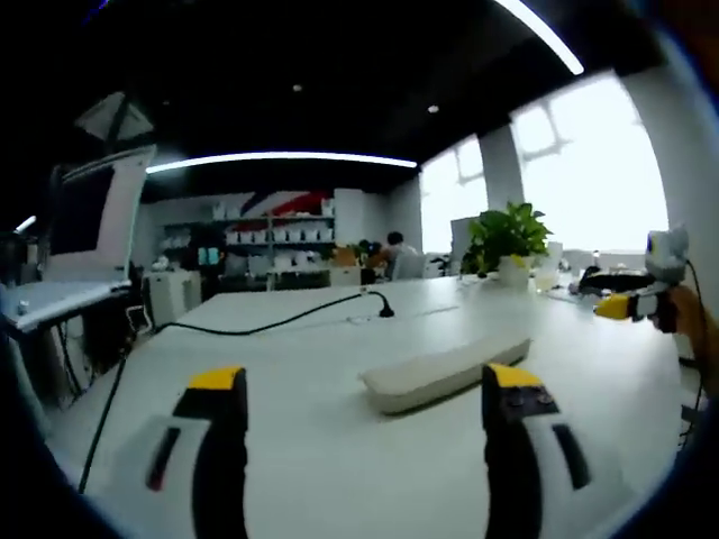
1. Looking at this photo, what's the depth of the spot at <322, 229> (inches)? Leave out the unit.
199
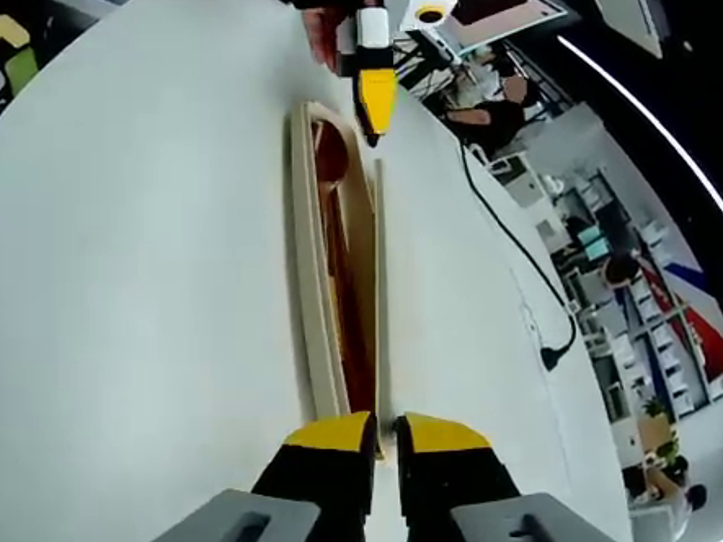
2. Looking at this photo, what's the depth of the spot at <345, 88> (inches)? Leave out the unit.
14
